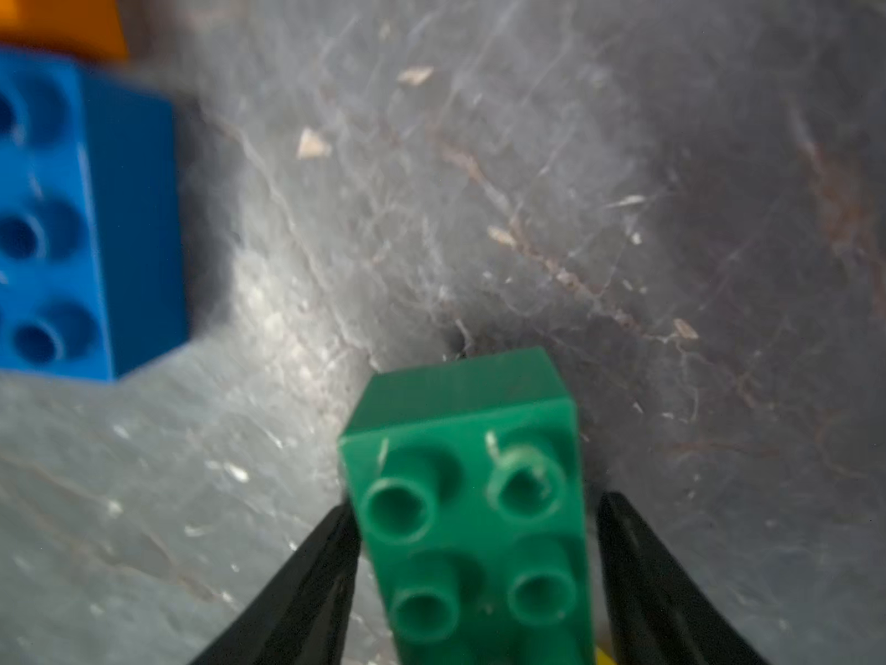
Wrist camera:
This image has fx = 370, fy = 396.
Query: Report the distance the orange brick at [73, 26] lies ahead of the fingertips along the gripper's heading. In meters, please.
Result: Something like 0.011 m.
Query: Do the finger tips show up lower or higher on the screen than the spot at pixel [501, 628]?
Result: The finger tips are higher in the 2D image.
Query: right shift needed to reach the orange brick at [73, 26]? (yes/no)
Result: No.
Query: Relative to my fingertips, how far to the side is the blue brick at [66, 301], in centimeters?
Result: It comes to 6.8 cm to the left.
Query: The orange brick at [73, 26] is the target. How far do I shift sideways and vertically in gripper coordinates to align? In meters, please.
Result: Shift 0.066 m to the left and 0.101 m up.
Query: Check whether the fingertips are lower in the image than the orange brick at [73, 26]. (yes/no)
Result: Yes.
